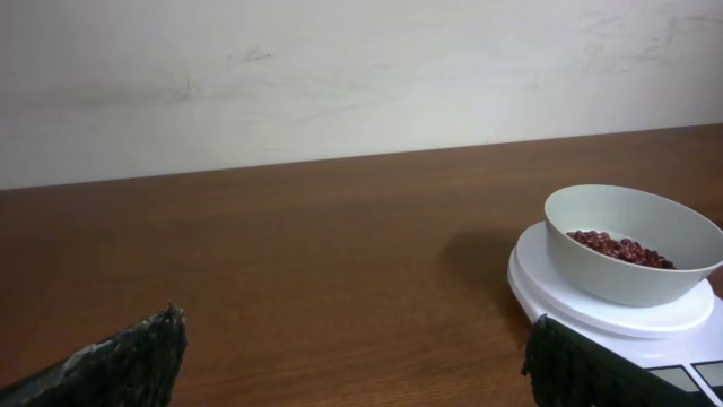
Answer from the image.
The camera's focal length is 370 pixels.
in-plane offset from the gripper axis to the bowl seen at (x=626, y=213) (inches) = 9.5 right / 3.2 down
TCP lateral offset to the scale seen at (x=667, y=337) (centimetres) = 21.9 right
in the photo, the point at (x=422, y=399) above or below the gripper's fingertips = below
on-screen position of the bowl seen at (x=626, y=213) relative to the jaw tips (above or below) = above
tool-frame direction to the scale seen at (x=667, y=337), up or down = down
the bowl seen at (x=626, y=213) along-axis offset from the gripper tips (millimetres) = 224
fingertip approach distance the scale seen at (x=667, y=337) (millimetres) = 121
